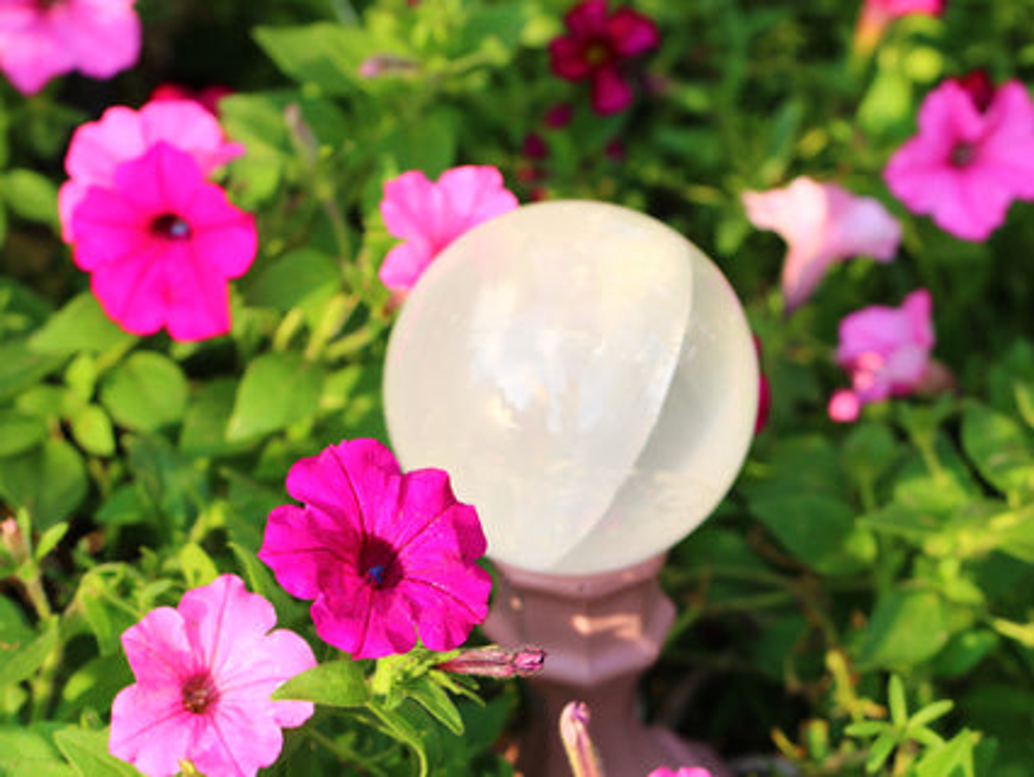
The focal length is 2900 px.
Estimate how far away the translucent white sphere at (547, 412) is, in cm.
82.6
